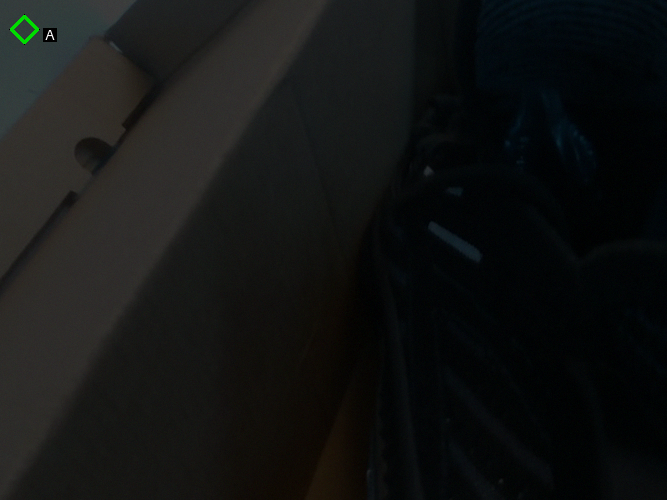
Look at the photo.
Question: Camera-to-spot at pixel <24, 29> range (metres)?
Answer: Approximately 0.354 metres.

